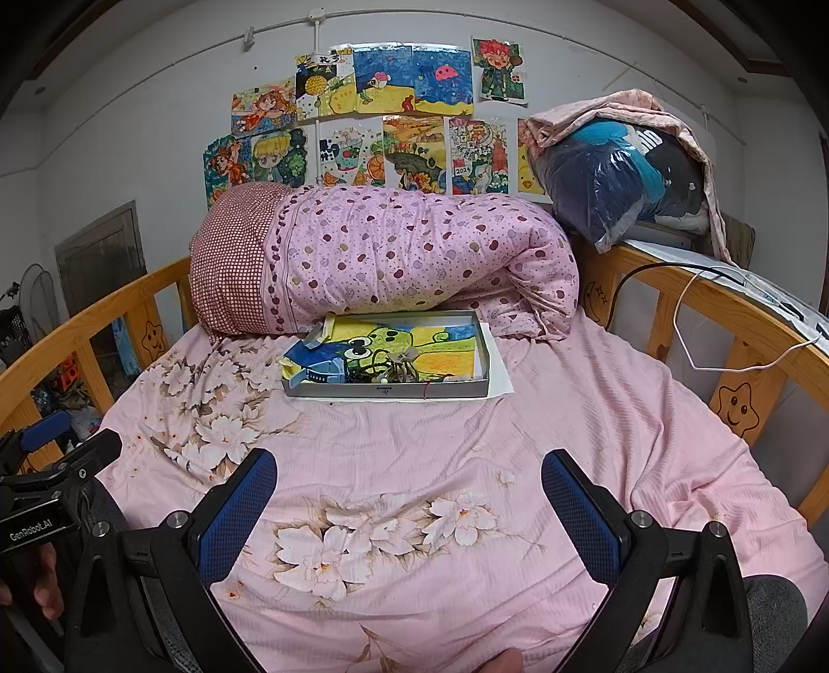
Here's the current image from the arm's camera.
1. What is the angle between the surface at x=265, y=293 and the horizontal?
About 74 deg
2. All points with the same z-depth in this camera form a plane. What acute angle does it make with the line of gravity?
About 26 deg
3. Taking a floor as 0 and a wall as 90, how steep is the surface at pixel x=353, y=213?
About 36 deg
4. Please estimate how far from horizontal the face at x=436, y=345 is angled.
About 6 deg
